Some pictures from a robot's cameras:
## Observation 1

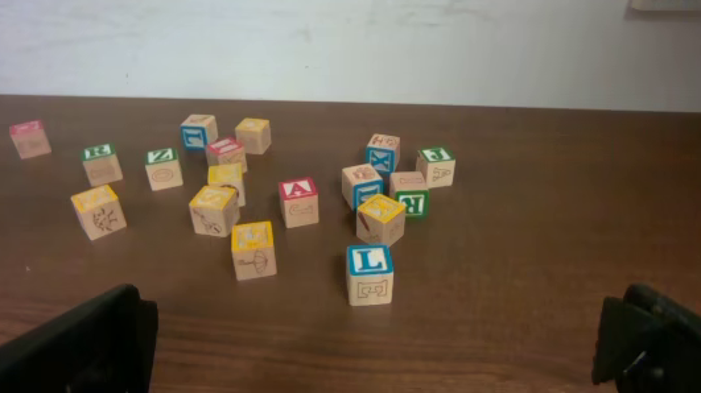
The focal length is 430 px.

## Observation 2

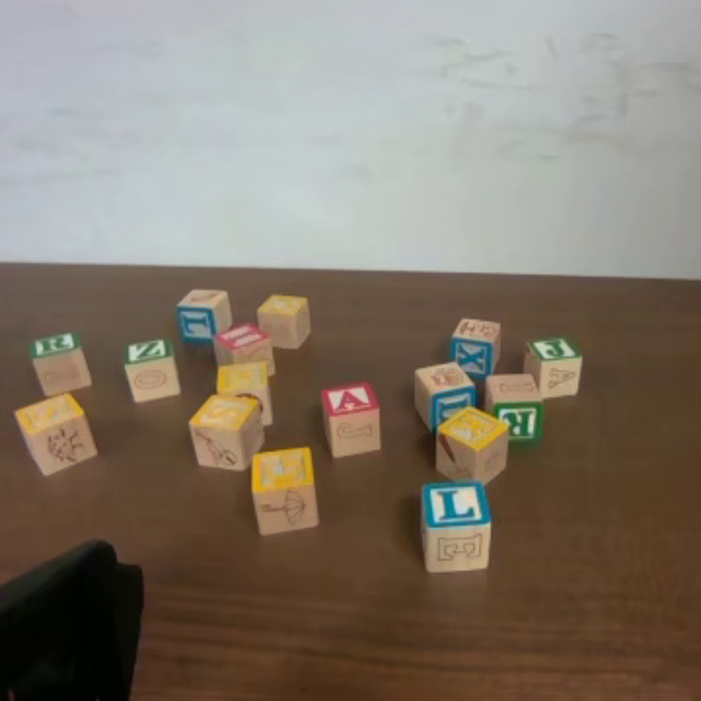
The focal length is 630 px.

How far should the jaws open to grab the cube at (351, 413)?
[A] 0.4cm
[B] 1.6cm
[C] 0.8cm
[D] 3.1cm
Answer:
D
